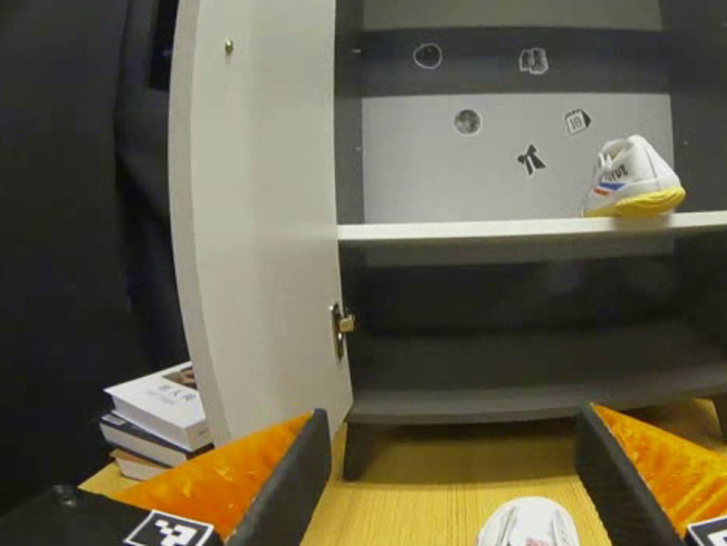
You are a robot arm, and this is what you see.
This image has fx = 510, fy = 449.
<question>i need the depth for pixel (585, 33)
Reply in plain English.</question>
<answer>Pixel (585, 33) lies at roughly 58.6 centimeters from the camera.</answer>
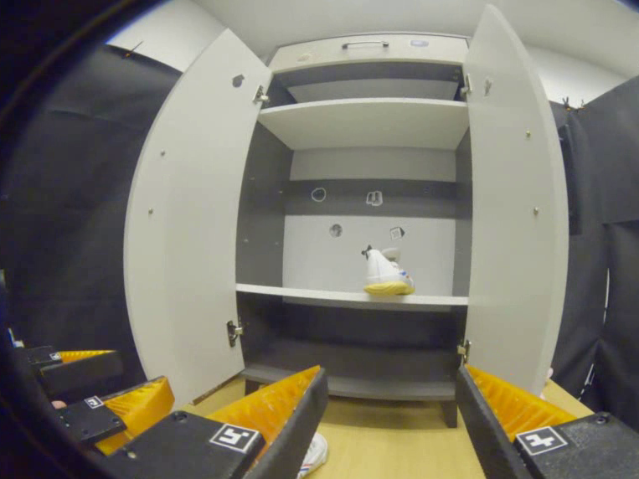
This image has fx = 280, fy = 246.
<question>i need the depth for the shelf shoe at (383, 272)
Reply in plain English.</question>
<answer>The shelf shoe at (383, 272) lies at roughly 39.2 centimeters from the camera.</answer>
